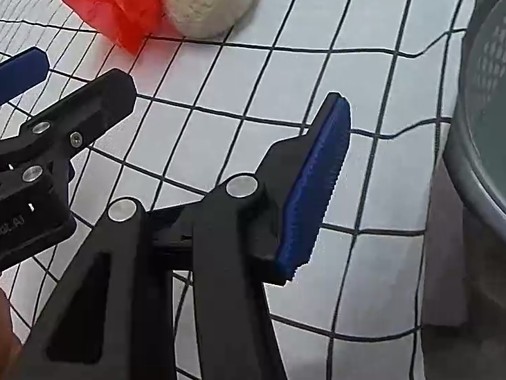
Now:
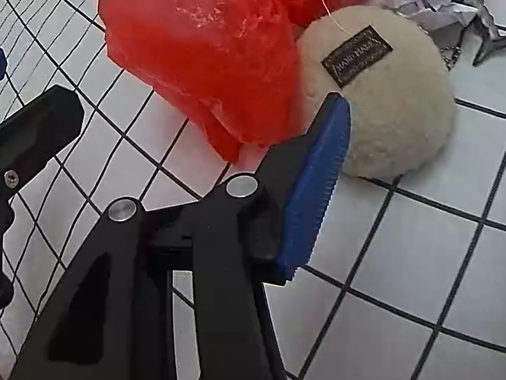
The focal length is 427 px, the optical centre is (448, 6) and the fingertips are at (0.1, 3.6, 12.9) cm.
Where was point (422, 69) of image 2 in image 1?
out of view
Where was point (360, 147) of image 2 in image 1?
[192, 6]
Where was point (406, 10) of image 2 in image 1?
out of view
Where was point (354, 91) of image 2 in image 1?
out of view
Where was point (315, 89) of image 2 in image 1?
out of view
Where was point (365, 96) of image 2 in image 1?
out of view
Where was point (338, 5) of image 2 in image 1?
out of view
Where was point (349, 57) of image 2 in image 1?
out of view
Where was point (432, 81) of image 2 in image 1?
out of view
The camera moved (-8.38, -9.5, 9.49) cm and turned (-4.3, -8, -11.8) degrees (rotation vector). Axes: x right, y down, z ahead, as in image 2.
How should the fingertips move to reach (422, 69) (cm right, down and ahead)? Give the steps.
In image 1: out of view, so can't triangulate
Depth ≈ 15.4 cm
Right of the camera = (x − centre x) × depth / focal length = (422 − 448) × 15.4 / 427 = -0.9 cm
Down from the camera = (y − centre y) × depth / focal length = (69 − 6) × 15.4 / 427 = 2.3 cm
From the fingertips = (right, down, depth) − fingertips = (-0.9, 2.3, 15.4) − (0.1, 3.6, 12.9) = (-1.0, -1.3, 2.5) cm
Between the fingers? no
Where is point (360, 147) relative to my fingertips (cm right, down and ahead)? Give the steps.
In image 1: (192, 6)
Lens distortion: too large to triangulate
Depth ≈ 14.4 cm
Right of the camera ≈ -3.1 cm
Down from the camera ≈ 5.0 cm
From the fingertips = (right, down, depth) − fingertips = (-3.1, 5.0, 14.4) − (0.1, 3.6, 12.9) = (-3.2, 1.4, 1.5) cm
Between the fingers? maybe
